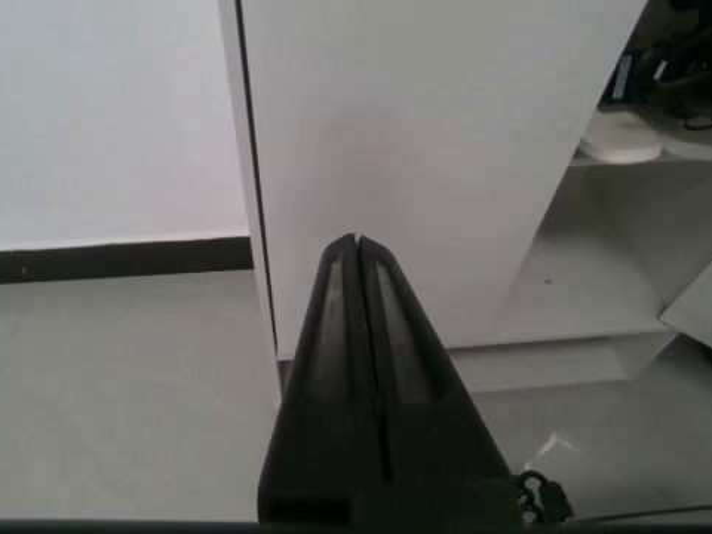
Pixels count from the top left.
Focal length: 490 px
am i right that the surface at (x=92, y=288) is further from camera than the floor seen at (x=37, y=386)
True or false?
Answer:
true
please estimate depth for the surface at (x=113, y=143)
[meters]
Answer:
0.520 meters
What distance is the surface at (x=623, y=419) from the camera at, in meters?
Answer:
0.607 meters
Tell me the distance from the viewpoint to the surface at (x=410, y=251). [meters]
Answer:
0.378 meters
